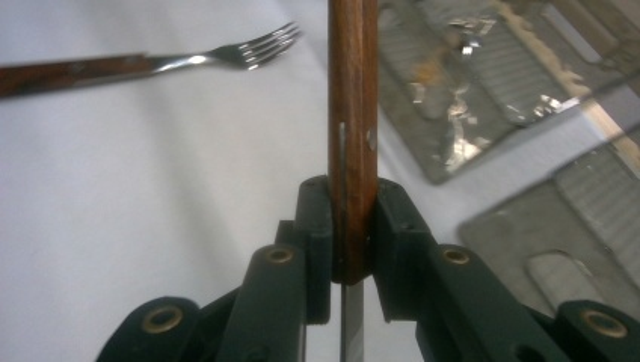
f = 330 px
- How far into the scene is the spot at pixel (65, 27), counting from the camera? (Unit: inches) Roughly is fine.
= 8
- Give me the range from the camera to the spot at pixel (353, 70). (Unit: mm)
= 84
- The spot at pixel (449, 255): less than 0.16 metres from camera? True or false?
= true
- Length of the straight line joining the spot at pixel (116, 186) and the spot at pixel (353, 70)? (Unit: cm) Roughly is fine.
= 14
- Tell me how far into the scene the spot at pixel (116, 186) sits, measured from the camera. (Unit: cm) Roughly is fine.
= 17
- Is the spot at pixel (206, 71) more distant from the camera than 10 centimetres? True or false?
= true
